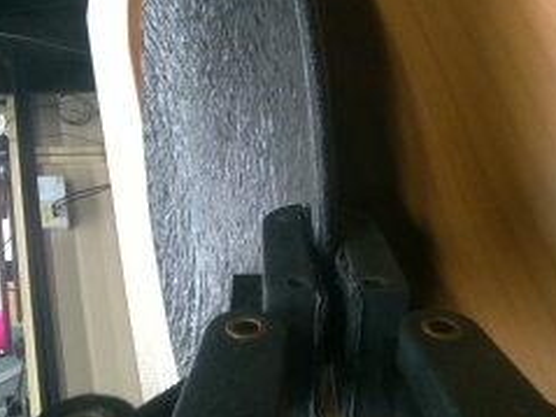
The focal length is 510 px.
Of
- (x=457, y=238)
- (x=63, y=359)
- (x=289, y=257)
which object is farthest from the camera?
(x=63, y=359)

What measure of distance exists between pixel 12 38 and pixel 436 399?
1.53 metres

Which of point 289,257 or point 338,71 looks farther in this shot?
point 338,71

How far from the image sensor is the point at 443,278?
0.12m

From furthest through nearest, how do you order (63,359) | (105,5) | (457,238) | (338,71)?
1. (63,359)
2. (105,5)
3. (338,71)
4. (457,238)

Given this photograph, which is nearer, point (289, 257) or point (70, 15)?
point (289, 257)

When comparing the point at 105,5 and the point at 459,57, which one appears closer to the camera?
the point at 459,57

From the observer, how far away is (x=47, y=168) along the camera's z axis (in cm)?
157.5

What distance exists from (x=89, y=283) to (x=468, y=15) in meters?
1.54

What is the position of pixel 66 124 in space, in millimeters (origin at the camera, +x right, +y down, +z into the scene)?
(-711, -281, 1674)

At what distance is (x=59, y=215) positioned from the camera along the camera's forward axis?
1528 millimetres

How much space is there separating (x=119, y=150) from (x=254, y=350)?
447mm

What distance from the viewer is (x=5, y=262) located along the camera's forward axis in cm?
171.1

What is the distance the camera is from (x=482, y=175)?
0.10 meters

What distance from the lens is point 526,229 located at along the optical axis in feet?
0.32

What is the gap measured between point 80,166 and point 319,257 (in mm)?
1674

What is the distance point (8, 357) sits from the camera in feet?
5.34

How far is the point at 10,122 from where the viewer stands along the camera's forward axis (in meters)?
1.65

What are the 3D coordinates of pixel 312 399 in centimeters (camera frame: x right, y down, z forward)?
(0.6, 3.1, 8.1)

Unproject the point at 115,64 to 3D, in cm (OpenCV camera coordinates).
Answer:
(-15.2, -13.4, 46.8)

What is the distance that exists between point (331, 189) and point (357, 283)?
2.1 centimetres

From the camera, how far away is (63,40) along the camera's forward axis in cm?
138.8
